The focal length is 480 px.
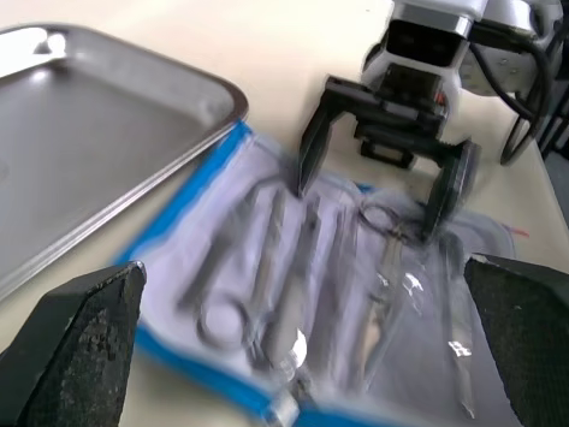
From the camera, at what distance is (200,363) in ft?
0.569

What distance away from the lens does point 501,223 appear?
0.970 feet

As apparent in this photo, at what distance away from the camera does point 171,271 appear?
0.207 metres

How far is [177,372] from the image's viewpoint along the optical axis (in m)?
0.171

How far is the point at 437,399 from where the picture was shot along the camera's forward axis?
0.633 ft

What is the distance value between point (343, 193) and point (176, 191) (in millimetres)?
100

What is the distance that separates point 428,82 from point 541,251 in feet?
0.391

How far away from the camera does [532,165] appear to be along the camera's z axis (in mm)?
358

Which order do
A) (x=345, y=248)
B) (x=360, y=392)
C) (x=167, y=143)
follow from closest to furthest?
(x=360, y=392) < (x=345, y=248) < (x=167, y=143)

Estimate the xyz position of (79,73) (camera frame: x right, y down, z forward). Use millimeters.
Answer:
(-163, -111, 369)

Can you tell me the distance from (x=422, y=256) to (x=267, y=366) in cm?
11.4

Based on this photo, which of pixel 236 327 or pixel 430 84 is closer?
pixel 236 327

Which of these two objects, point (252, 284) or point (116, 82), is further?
point (116, 82)

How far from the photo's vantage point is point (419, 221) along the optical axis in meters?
0.273

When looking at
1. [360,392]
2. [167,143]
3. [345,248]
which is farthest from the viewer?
[167,143]

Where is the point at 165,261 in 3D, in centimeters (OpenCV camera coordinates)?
(-5.4, 2.2, 20.9)

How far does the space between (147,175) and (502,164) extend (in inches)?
9.92

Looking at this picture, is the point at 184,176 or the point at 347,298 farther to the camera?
the point at 184,176

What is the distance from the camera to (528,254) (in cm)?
27.6

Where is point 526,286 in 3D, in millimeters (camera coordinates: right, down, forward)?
(41, 13, 82)

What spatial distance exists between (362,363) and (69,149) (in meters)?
0.217

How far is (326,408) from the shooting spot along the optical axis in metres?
0.177

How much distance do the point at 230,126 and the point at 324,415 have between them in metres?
0.196
